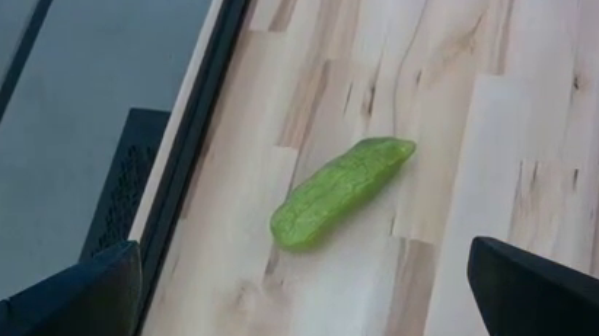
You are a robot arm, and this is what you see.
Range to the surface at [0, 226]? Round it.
155cm
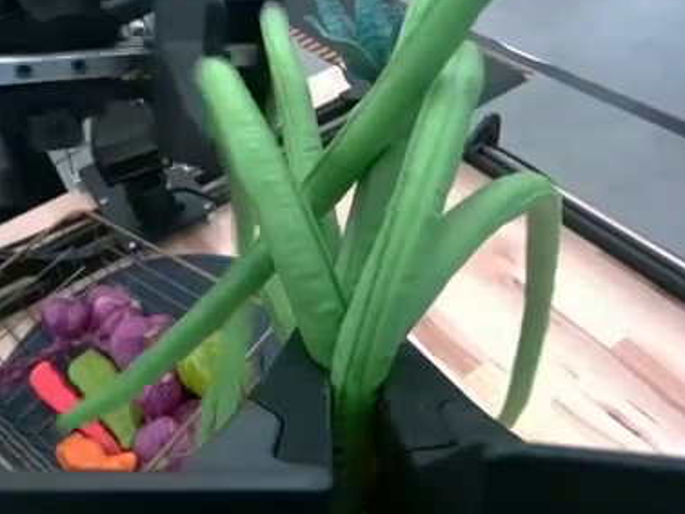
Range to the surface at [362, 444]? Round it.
8cm
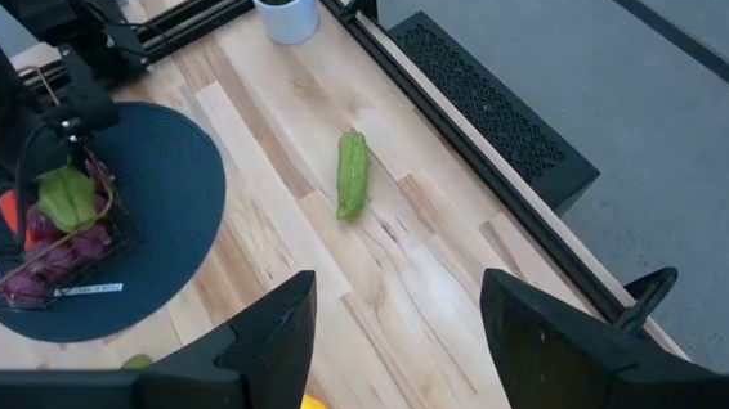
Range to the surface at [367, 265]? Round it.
54cm
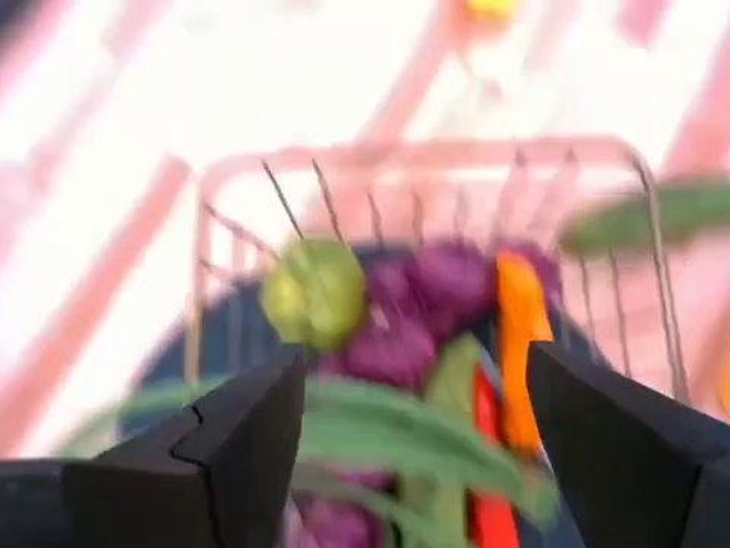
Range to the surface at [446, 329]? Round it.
29cm
